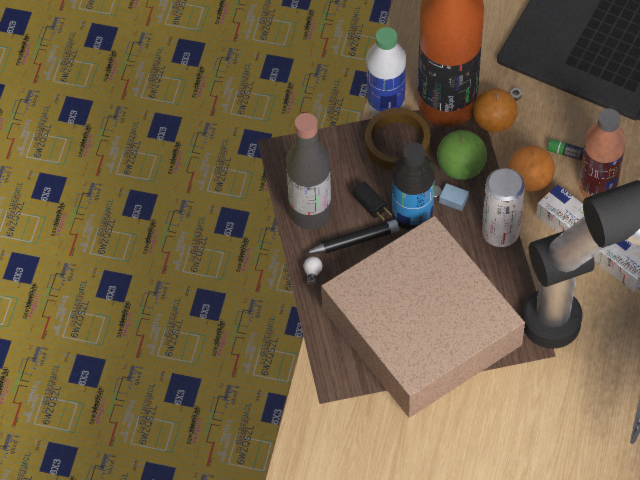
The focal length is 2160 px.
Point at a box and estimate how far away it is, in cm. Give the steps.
Position in the image: (422, 316)
Edge pixels: (374, 253), (472, 376)
Size in the image = sqrt((472 - 374)**2 + (376 - 253)**2) = 157 px
True size ~ 21.5 cm
Depth = focal length * true size / size in the image = 2160 * 21.5 / 157 = 295.8 cm
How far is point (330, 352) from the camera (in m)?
2.965
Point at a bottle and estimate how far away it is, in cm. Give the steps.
Position in the image: (602, 154)
Edge pixels: (584, 151), (622, 157)
Size in the image = sqrt((622 - 584)**2 + (157 - 151)**2) = 38 px
True size ~ 5.2 cm
Depth = focal length * true size / size in the image = 2160 * 5.2 / 38 = 295.6 cm
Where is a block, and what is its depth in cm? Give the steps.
Position in the image: (453, 197)
Edge pixels: (442, 192), (465, 201)
Size in the image = sqrt((465 - 442)**2 + (201 - 192)**2) = 25 px
True size ~ 3.6 cm
Depth = focal length * true size / size in the image = 2160 * 3.6 / 25 = 311.0 cm
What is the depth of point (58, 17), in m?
4.263
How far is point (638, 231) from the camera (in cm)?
249.9
